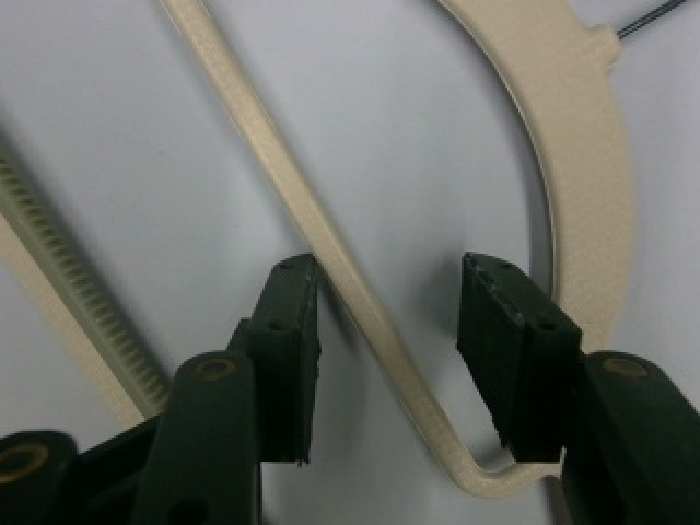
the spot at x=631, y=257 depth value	0.10 metres
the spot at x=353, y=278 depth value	0.10 metres
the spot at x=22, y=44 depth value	0.10 metres
